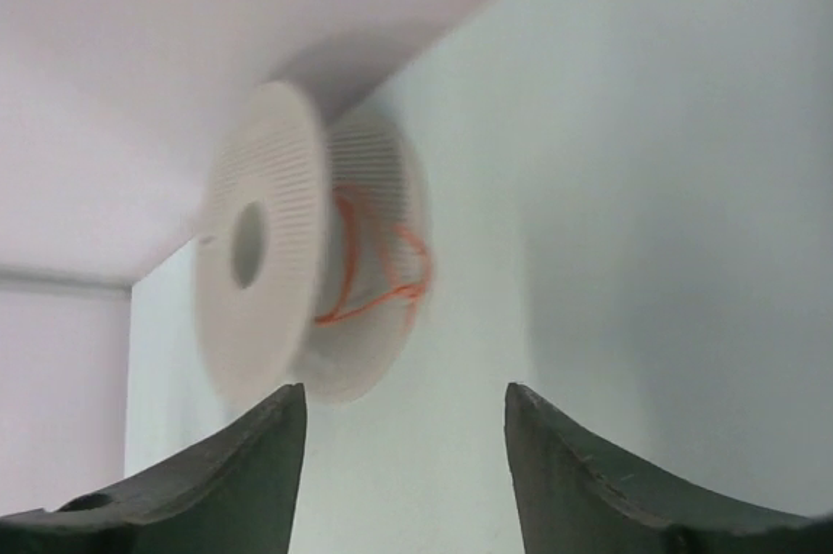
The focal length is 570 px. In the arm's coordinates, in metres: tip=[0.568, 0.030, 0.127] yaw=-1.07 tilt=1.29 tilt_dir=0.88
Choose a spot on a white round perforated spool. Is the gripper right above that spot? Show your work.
White round perforated spool: at (254, 287)
Spot straight below the gripper: (630, 411)
Gap right in the image ≈ -0.193 m
Gap up in the image ≈ 0.083 m
Image right, in the arm's axes = (cos(yaw), sin(yaw)) = (cos(-1.07), sin(-1.07)) = (0.480, -0.877)
Image up, in the arm's axes = (-sin(yaw), cos(yaw)) = (0.877, 0.480)
Move = gap right × image right + gap up × image up = -0.193 × (0.480, -0.877) + 0.083 × (0.877, 0.480) = (-0.020, 0.209) m
New position = tip + move = (0.568, 0.030) + (-0.020, 0.209) = (0.548, 0.239) m
Distance to move = √((-0.020)² + 0.209²) = 0.210 m
Lined up (within 0.02 m)? 0.210 ≥ 0.02, so no
